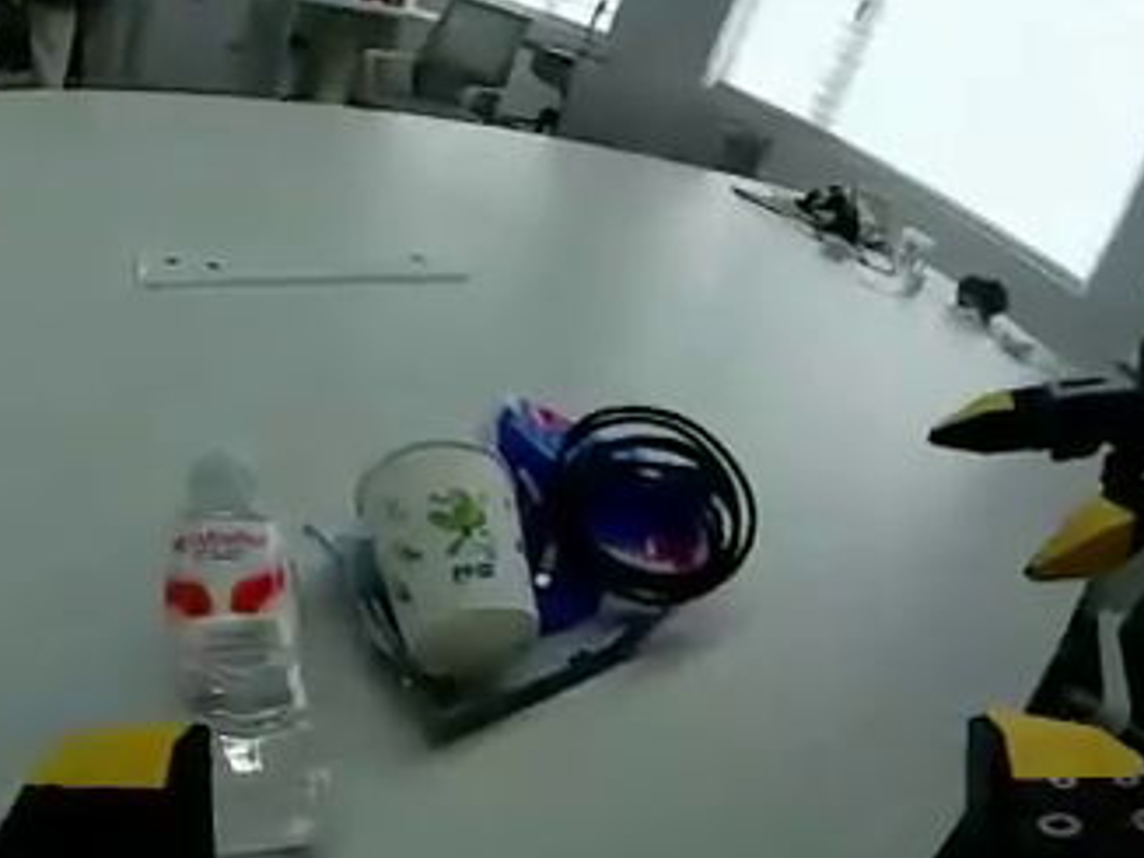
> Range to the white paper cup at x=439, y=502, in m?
0.285 meters.
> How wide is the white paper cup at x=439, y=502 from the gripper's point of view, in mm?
55 millimeters.
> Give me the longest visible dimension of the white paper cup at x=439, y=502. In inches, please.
3.8 inches.
